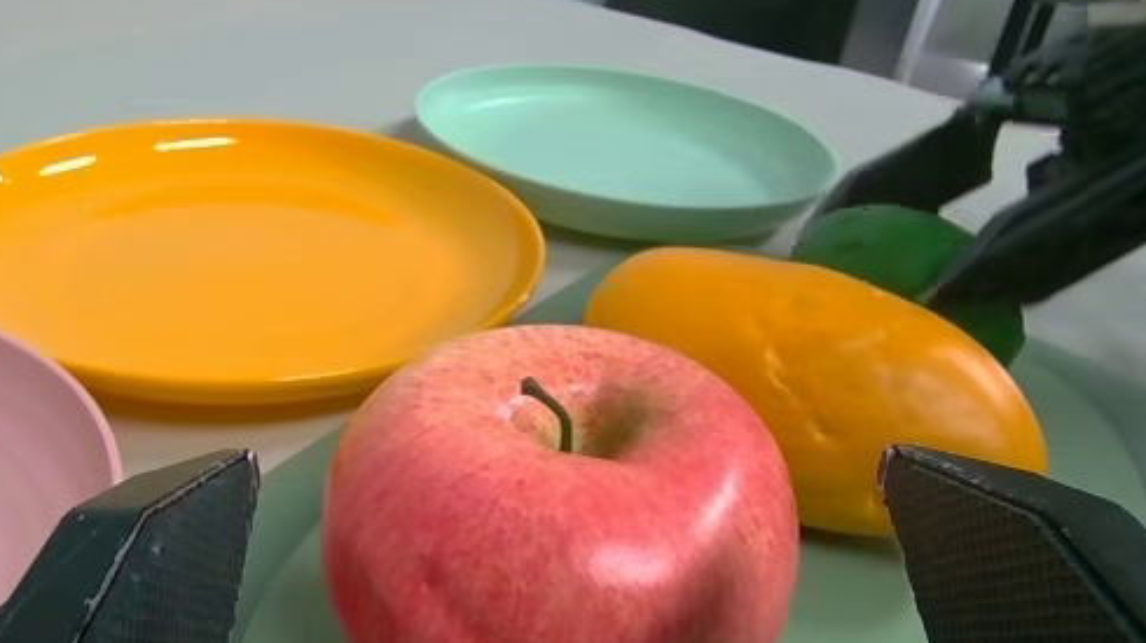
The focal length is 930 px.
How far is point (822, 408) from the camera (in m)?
0.196
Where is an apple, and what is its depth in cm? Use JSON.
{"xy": [564, 529], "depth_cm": 12.2}
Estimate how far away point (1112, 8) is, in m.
0.244
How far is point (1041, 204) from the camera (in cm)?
23.4
